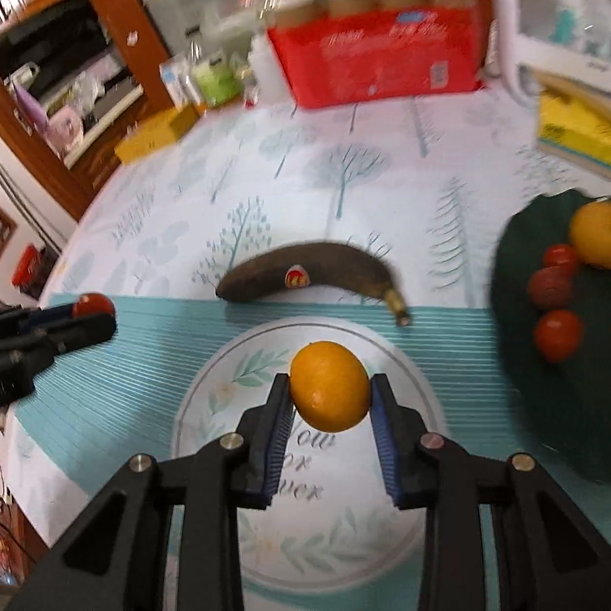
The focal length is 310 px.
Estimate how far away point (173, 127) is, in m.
0.46
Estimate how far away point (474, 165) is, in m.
0.27
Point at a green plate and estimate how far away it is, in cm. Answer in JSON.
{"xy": [569, 400], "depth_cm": 14.8}
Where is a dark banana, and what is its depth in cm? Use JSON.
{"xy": [310, 263], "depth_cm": 21.9}
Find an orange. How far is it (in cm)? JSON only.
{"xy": [330, 390], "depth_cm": 9.9}
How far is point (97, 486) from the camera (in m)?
0.19
